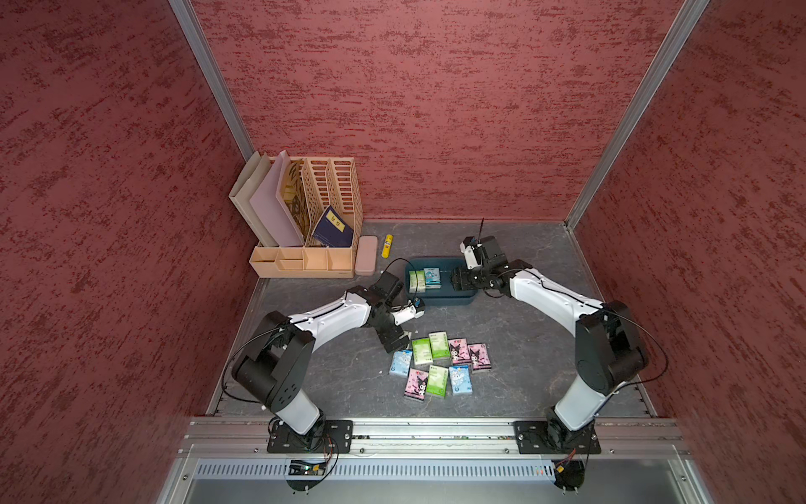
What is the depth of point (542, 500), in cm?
124.2
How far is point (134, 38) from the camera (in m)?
0.611
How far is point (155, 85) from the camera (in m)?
0.660
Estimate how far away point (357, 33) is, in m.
0.758
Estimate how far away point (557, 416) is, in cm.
65.9
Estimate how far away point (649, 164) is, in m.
0.870
